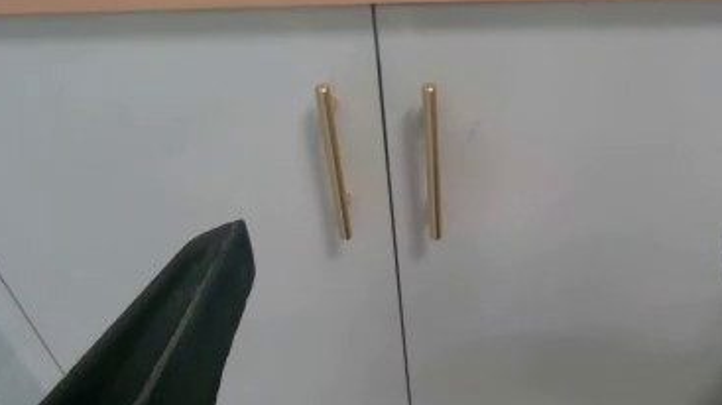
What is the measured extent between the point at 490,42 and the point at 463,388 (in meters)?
0.422

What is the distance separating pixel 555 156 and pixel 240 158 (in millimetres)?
272

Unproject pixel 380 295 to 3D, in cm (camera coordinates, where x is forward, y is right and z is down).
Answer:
(66.4, 2.1, 9.6)

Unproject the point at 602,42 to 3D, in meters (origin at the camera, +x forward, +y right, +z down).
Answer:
(0.492, 0.186, -0.124)

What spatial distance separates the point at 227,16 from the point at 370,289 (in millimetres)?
290

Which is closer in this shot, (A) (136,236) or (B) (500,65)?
(B) (500,65)

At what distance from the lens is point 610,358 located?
701 mm

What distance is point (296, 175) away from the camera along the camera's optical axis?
0.586 metres

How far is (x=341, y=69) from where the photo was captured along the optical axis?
1.721 ft

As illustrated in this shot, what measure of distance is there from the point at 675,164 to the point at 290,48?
341 mm

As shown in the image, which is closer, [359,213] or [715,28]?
[715,28]

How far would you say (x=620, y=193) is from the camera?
571 millimetres

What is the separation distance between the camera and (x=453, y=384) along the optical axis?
742 mm

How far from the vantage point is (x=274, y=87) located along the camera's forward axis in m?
0.540

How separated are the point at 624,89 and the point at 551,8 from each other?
0.305ft

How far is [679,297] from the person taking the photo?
641 millimetres

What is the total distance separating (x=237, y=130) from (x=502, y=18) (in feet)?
0.770

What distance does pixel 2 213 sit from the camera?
0.642 m

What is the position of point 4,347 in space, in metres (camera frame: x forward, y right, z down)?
(0.698, -0.360, 0.149)

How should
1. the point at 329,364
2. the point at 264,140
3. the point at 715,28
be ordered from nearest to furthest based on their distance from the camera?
the point at 715,28 → the point at 264,140 → the point at 329,364

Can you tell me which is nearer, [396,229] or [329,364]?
[396,229]

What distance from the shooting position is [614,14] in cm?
48.0

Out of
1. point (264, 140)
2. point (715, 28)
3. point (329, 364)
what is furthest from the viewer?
point (329, 364)
